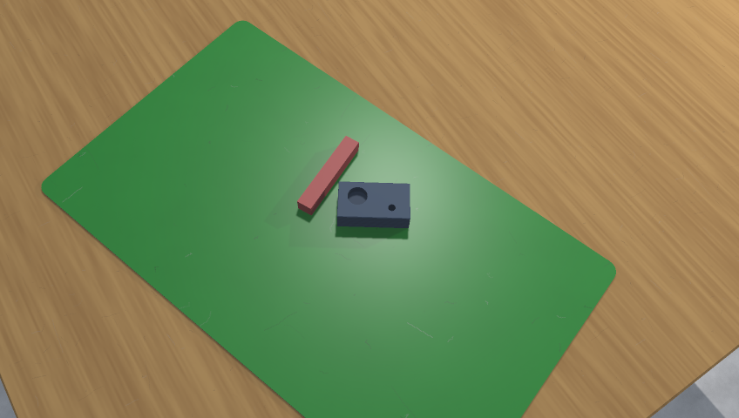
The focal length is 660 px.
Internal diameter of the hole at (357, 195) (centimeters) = 1.8
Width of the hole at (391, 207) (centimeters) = 0.7
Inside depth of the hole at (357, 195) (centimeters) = 0.8
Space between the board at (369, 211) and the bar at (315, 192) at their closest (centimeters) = 0.8
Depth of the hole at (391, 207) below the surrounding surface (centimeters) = 1.1
